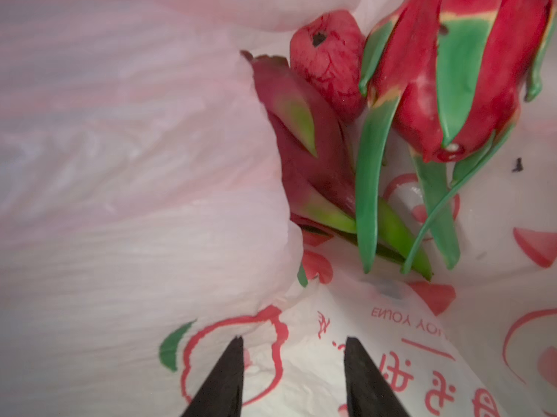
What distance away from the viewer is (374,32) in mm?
151

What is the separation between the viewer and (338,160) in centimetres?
14.3

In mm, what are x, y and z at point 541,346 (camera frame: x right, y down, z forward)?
(152, 75, 134)

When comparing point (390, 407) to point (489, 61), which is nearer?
point (390, 407)

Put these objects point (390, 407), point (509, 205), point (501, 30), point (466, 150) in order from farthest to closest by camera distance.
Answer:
point (509, 205) → point (466, 150) → point (501, 30) → point (390, 407)

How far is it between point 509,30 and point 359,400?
0.508ft

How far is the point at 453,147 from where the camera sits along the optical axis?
0.13 metres

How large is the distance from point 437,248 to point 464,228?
0.072ft

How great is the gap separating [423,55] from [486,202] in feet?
0.35

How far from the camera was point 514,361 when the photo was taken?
0.14 metres

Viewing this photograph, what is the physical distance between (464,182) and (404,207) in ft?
0.13

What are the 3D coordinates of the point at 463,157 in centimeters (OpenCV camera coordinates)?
(10.8, -2.8, 13.8)

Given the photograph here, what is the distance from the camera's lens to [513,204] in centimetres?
15.6

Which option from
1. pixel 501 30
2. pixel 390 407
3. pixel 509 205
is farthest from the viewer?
pixel 509 205

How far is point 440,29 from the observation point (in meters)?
0.11

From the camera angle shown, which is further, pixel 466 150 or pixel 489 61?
pixel 466 150

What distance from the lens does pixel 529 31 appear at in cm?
10.6

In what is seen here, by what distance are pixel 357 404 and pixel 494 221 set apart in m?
0.15

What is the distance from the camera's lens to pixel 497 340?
14.1cm

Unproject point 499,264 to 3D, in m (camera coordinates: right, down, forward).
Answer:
(0.142, 0.034, 0.151)

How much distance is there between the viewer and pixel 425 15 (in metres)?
0.12

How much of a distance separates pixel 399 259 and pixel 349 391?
0.340 ft

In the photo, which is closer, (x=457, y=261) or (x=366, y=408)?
(x=366, y=408)
